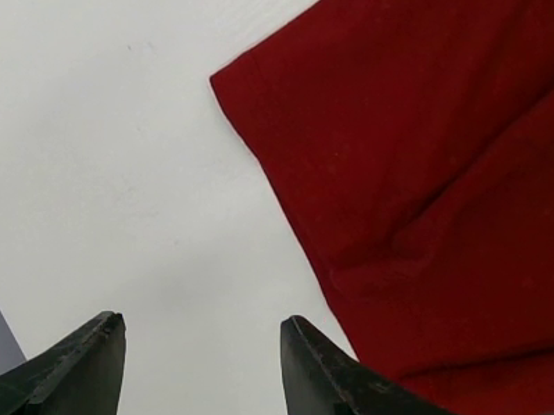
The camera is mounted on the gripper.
### Lateral offset, tool tip to the red cloth at pixel (451, 121)?
right 9.7 centimeters

### Along the gripper's pointing direction, would the red cloth at pixel (451, 121) lie beyond a 20 centimeters advance?
no

